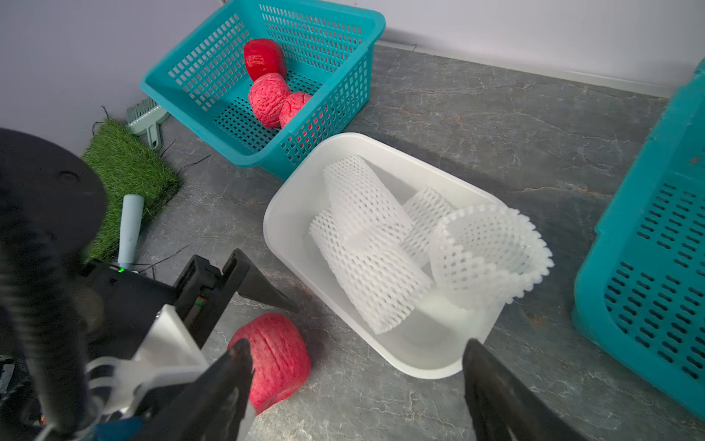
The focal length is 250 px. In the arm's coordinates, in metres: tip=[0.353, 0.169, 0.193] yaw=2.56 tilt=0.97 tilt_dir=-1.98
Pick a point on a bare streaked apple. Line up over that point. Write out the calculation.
Bare streaked apple: pixel (272, 355)
Going straight down, the gripper lands at: (389, 356)
Gap right in the image ~ -0.106 m
Gap up in the image ~ 0.000 m
Image right, in the arm's axes = (cos(yaw), sin(yaw)) = (cos(2.56), sin(2.56)) = (-0.836, 0.549)
Image up, in the arm's axes = (-sin(yaw), cos(yaw)) = (-0.549, -0.836)
Move = gap right * image right + gap up * image up = -0.106 * (-0.836, 0.549) + 0.000 * (-0.549, -0.836) = (0.089, -0.058) m
Goal = tip + move = (0.353, 0.169) + (0.089, -0.058) = (0.442, 0.111) m
Distance to move = sqrt(0.089**2 + (-0.058)**2) = 0.106 m
Lined up already (within 0.02 m)? 0.106 >= 0.02, so no
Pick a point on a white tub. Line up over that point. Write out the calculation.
White tub: pixel (430, 368)
Going straight down, the gripper lands at: (389, 356)
Gap right in the image ~ 0.031 m
Gap up in the image ~ -0.007 m
Image right, in the arm's axes = (cos(yaw), sin(yaw)) = (cos(2.56), sin(2.56)) = (-0.836, 0.549)
Image up, in the arm's axes = (-sin(yaw), cos(yaw)) = (-0.549, -0.836)
Move = gap right * image right + gap up * image up = 0.031 * (-0.836, 0.549) + (-0.007) * (-0.549, -0.836) = (-0.022, 0.023) m
Goal = tip + move = (0.353, 0.169) + (-0.022, 0.023) = (0.331, 0.192) m
Distance to move = sqrt((-0.022)**2 + 0.023**2) = 0.032 m
Lined up already (within 0.02 m)? 0.032 >= 0.02, so no
